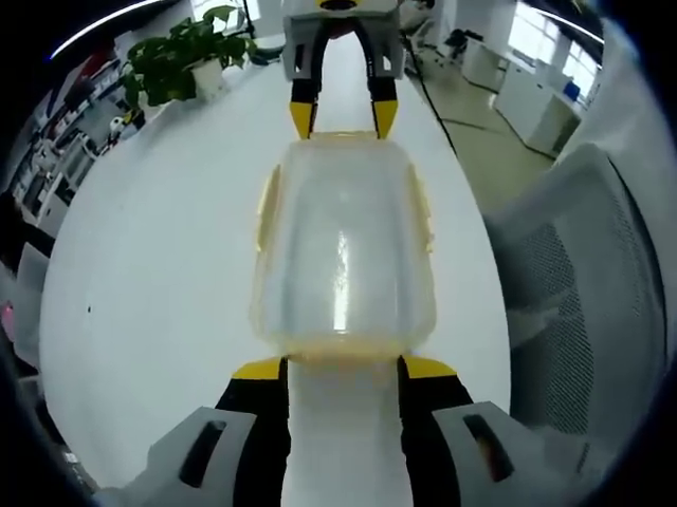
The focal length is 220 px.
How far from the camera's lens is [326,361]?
0.565ft

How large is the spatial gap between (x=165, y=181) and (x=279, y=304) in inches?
12.22

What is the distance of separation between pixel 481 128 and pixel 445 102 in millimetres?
476

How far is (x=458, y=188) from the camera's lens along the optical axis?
25.3 centimetres

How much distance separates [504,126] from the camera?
168.5cm

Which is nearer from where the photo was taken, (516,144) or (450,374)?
(450,374)

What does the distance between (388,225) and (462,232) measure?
0.286 ft

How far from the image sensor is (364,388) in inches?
6.41

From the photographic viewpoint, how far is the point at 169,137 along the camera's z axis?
34.1 cm

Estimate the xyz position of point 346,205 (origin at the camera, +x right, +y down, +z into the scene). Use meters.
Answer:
(0.002, -0.053, 0.234)

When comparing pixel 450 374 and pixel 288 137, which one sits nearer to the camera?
pixel 450 374

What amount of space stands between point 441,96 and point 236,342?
106.64 inches

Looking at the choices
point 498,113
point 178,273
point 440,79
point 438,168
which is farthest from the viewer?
point 440,79

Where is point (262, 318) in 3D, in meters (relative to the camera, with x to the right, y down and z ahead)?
(-0.073, 0.057, 0.187)

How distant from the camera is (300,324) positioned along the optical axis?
184 mm

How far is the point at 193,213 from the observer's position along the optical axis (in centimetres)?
24.2

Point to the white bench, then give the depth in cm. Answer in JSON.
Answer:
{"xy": [158, 275], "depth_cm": 20.6}

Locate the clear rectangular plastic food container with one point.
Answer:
[344,254]

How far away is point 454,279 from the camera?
0.203m
